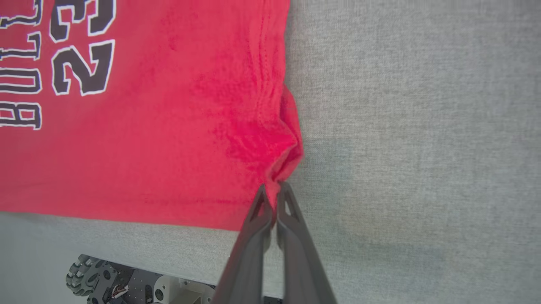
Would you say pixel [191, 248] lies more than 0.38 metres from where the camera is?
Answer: no
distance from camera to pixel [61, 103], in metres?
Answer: 0.166 metres
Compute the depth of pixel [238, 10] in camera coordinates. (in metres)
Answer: 0.124 metres
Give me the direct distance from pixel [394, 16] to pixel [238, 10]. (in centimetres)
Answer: 8.8 centimetres
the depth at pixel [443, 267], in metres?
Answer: 0.116 metres
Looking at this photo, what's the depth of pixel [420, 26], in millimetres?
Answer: 104 millimetres
